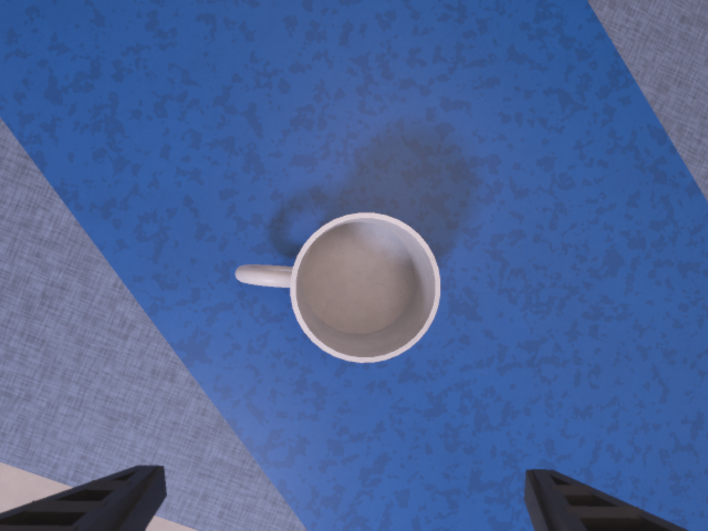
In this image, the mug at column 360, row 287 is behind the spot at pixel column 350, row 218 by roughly 8.5 cm.
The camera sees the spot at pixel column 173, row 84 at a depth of 40.2 cm.
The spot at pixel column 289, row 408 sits 41.6 cm from the camera.
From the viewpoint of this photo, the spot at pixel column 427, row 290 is 35.6 cm away.
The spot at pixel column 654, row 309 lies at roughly 42.4 cm from the camera.
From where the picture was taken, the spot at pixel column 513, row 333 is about 42.0 cm away.
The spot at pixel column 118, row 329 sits 40.9 cm from the camera.
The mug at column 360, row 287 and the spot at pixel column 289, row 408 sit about 10.3 cm from each other.
